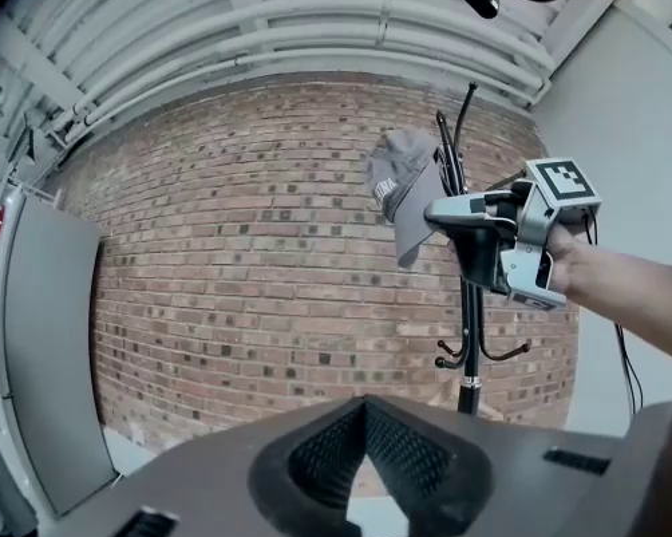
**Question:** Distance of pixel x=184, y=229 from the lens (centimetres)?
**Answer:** 82.8 centimetres

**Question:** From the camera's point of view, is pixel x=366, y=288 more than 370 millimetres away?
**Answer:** yes

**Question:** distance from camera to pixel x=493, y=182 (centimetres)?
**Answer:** 80.5 centimetres

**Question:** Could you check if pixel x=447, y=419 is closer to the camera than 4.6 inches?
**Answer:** yes

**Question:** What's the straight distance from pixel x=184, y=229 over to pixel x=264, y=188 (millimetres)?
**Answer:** 411 millimetres

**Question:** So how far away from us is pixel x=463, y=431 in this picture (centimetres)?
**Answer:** 5.3 centimetres

